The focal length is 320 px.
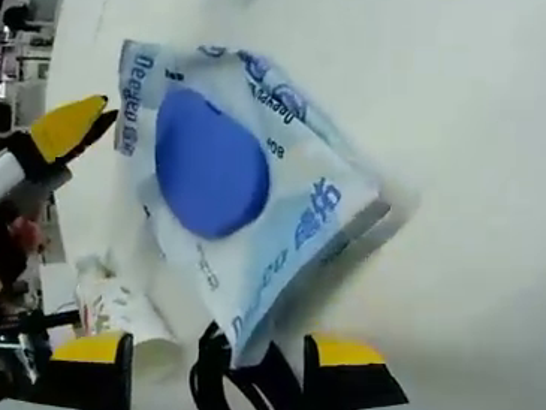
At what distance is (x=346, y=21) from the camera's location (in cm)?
11.2

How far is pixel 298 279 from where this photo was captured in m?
0.12

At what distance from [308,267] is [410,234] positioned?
0.127 ft

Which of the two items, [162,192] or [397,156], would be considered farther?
[162,192]

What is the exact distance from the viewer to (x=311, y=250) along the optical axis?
0.11 metres

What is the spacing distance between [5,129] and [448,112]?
11.748 feet

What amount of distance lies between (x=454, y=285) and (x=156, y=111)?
8.26 inches

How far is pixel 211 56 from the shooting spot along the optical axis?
0.16 meters

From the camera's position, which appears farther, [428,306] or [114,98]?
[114,98]

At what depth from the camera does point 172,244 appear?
198 mm

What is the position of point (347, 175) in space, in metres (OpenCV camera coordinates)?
(0.026, -0.010, 0.109)

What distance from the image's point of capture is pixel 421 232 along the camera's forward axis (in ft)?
0.34

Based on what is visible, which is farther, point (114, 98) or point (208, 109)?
point (114, 98)

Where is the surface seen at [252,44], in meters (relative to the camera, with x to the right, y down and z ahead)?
(-0.008, -0.084, 0.151)

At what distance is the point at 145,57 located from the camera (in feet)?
0.66

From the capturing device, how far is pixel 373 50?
0.11 meters

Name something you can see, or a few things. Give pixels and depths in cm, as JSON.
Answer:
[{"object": "paper cup", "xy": [124, 313], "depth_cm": 21.9}, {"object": "wipes pack", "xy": [229, 180], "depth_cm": 15.5}]

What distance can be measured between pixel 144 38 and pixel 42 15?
2.66 meters
